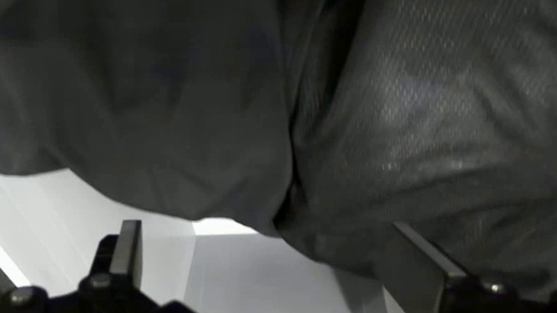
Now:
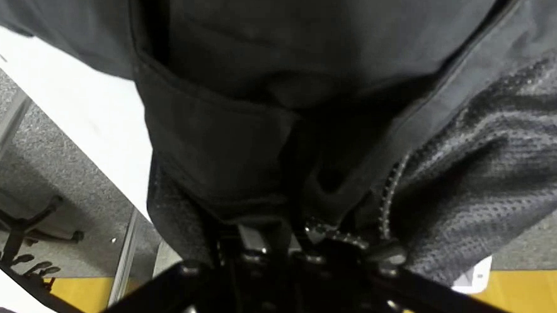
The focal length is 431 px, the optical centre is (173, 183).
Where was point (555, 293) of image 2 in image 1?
out of view
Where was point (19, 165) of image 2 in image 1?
out of view
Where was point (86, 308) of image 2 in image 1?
out of view
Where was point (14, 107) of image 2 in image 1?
out of view
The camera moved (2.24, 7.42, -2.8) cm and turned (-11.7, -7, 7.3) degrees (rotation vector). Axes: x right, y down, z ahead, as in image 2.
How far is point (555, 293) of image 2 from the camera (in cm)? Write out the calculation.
In image 1: out of view, so can't triangulate
Estimated depth ≈ 186.0 cm
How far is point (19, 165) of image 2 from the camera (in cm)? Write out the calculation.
In image 1: out of view, so can't triangulate
Estimated depth ≈ 195.1 cm
